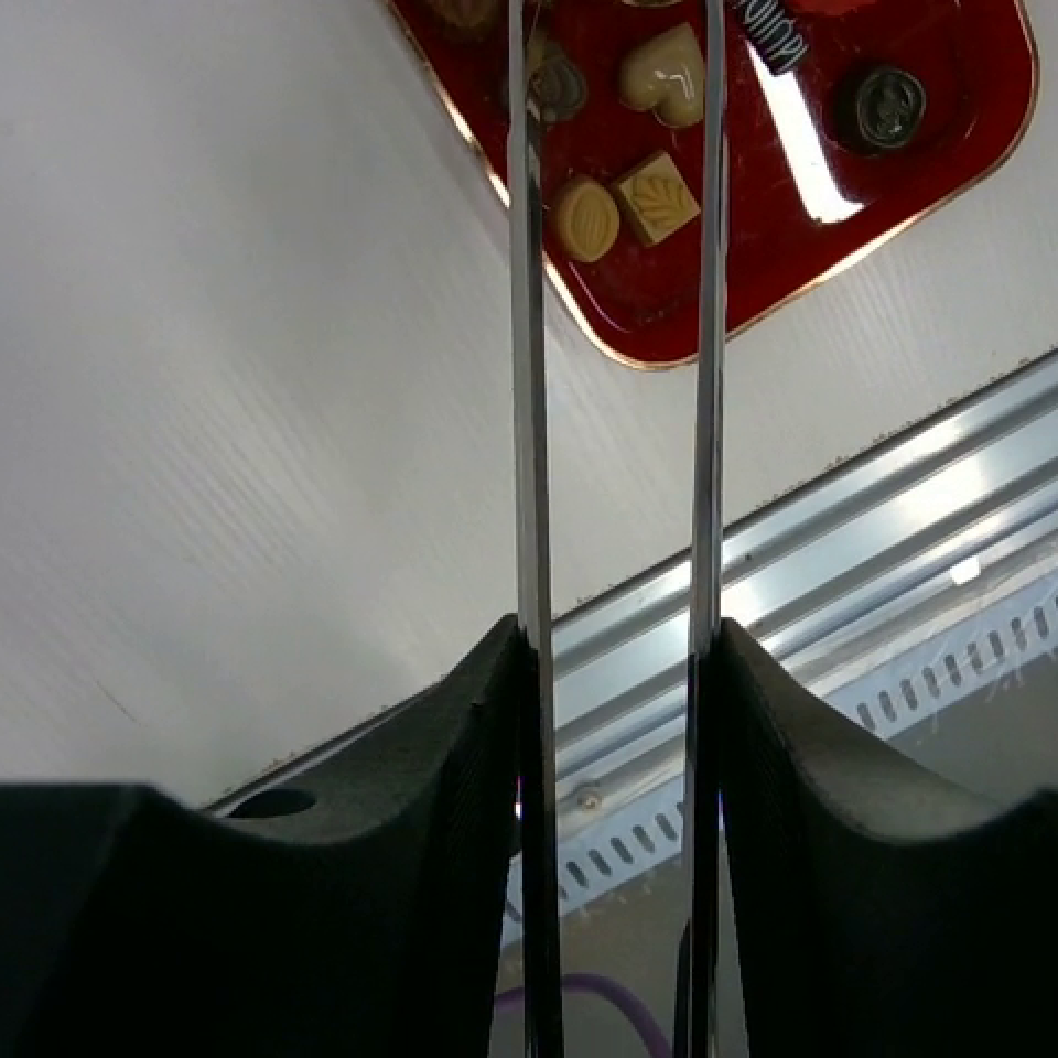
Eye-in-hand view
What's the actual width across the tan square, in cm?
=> Around 2.0cm, I'd say.
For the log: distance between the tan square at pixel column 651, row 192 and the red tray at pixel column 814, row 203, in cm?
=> About 6.1cm apart.
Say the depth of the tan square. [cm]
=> Estimated at 26.4cm.
